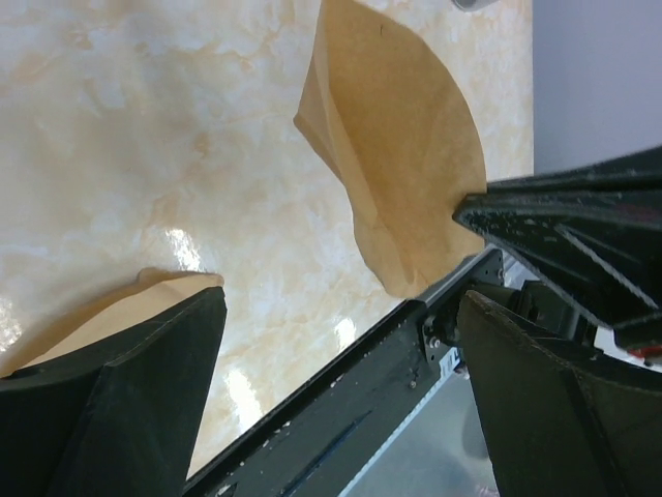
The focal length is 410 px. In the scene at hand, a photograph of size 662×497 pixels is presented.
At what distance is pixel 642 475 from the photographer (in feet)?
0.201

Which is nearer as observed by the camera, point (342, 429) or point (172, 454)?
point (172, 454)

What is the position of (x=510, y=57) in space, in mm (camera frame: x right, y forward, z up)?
(223, 513, 245)

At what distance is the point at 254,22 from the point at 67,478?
0.872 feet

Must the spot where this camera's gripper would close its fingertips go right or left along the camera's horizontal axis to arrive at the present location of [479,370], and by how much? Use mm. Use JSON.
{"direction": "right", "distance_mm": 44}

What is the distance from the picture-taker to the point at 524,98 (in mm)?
563

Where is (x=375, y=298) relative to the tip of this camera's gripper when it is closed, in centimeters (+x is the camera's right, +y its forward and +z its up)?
(3.8, 24.5, -2.9)

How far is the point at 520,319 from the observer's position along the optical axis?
112 millimetres

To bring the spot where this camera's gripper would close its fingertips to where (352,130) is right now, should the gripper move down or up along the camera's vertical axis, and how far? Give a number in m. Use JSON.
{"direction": "up", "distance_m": 0.063}

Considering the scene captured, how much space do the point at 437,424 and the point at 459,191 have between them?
442 millimetres

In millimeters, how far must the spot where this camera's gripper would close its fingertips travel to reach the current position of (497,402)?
62

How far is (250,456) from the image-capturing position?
0.311 meters

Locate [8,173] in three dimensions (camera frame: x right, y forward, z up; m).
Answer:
(-0.151, 0.185, 0.035)

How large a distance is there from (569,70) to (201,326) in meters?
0.661

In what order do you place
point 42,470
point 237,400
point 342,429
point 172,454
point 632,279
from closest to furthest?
point 42,470 < point 172,454 < point 632,279 < point 237,400 < point 342,429

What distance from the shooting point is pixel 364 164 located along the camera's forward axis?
156mm

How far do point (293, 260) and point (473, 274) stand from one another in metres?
0.288

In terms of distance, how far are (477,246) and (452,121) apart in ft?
0.189

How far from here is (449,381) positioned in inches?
20.63

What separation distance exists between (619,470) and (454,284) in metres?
0.437

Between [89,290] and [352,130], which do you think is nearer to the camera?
[352,130]

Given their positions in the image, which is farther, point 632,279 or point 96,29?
point 96,29

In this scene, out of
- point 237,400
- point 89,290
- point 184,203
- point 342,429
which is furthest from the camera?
point 342,429

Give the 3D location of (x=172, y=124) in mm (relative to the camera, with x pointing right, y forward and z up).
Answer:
(-95, 233, 72)

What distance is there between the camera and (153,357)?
0.312 feet

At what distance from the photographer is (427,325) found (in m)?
0.454

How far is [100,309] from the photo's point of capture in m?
0.210
